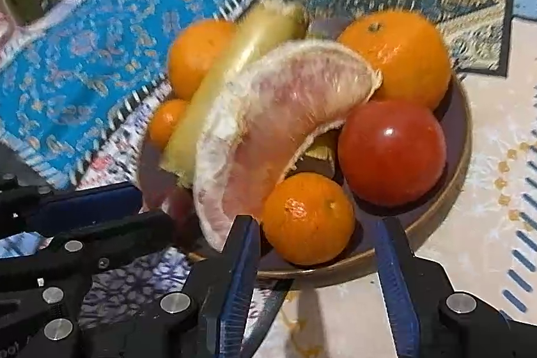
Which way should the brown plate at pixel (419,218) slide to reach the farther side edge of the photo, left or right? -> Left
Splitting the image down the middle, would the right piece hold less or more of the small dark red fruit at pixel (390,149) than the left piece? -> More
